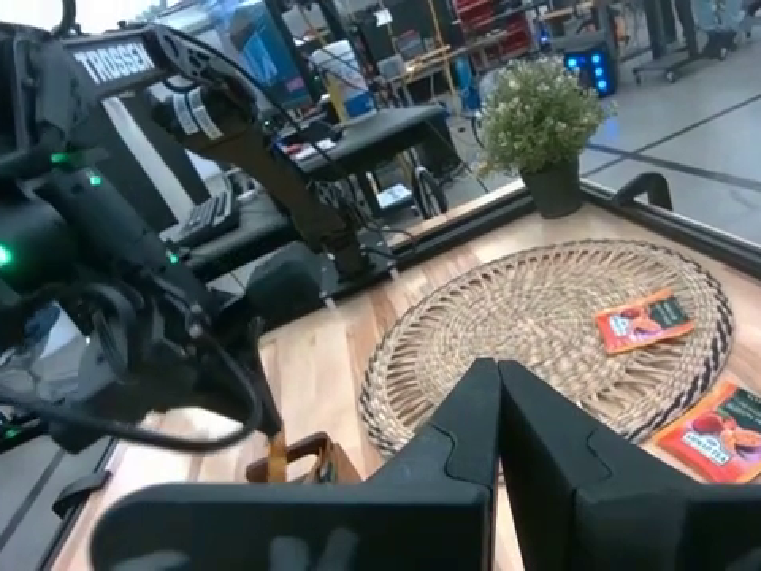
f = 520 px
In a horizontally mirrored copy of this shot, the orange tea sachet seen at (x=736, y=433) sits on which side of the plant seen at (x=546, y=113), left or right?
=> Left.
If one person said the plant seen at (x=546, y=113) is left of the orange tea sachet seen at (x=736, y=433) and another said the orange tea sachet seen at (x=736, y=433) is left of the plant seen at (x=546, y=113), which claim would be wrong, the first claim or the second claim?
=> The second claim.
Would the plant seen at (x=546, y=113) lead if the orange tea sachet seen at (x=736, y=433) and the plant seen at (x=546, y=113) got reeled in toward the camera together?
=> No.
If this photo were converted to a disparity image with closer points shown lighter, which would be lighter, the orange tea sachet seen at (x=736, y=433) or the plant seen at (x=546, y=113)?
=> The orange tea sachet.
